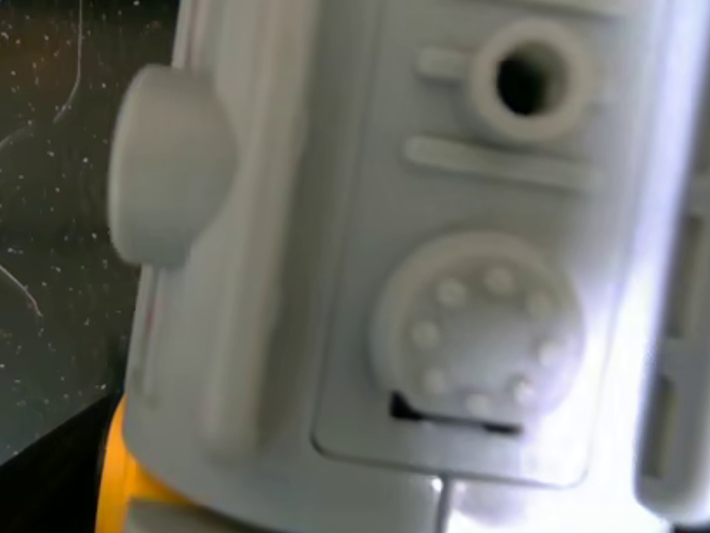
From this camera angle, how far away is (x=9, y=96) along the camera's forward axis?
93 mm

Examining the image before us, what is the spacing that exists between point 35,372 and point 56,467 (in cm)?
4.0

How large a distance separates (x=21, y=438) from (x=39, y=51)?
2.77 inches

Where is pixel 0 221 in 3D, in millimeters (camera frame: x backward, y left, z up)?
(-94, 64, 8)

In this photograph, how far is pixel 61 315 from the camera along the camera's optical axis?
0.317 ft

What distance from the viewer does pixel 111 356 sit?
9.8 centimetres

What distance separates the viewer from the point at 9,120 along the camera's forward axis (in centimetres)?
9.4

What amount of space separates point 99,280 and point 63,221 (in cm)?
1.2

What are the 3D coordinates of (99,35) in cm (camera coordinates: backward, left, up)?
(-9.5, 4.5, 4.1)

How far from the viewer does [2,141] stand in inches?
3.69

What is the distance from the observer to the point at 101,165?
0.315 feet

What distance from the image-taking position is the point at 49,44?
0.094m

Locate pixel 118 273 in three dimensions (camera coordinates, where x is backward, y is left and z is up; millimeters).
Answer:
(-98, 43, -1)

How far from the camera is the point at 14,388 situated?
96 millimetres

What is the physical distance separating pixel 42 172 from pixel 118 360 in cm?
3.7

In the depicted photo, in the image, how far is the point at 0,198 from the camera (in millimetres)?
94
